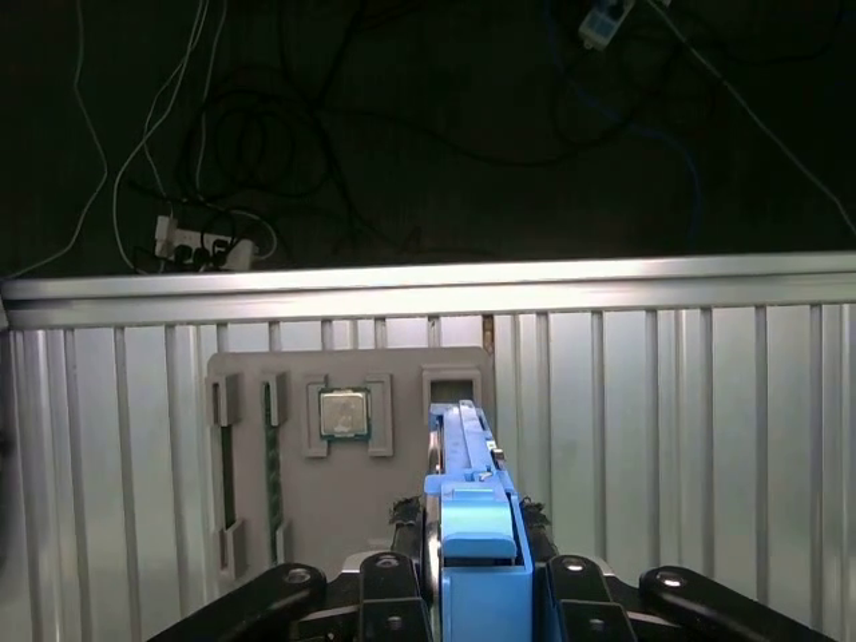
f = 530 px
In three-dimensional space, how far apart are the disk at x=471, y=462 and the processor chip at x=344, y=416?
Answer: About 22.7 cm
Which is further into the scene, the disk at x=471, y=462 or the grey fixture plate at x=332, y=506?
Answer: The grey fixture plate
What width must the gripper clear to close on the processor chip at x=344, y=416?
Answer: About 3.4 cm
